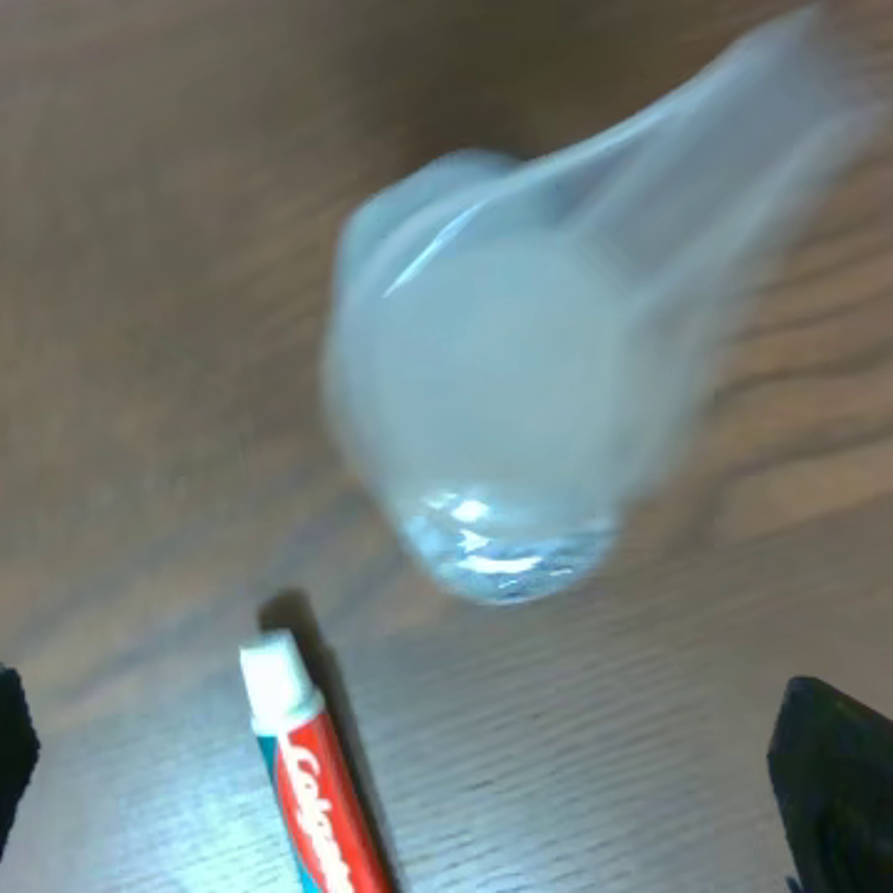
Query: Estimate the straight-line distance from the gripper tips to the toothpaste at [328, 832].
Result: 16cm
